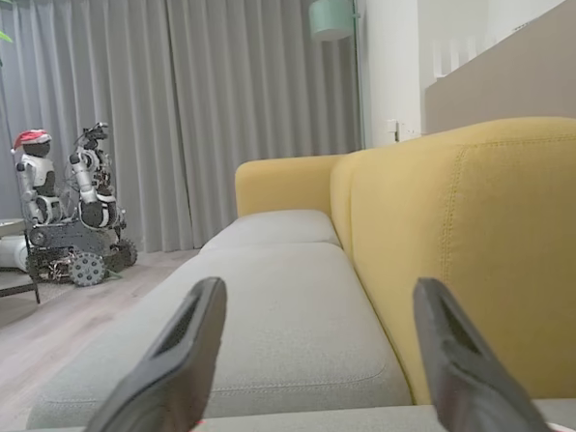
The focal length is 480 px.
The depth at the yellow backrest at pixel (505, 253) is 0.57 m.
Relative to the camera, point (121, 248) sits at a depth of 3.27 m.
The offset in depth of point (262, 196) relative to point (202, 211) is -0.89 m.
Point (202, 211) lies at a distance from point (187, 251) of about 0.35 m.
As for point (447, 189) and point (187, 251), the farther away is point (187, 251).
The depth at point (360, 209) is 1.35 m.
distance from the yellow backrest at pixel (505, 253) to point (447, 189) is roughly 0.11 m
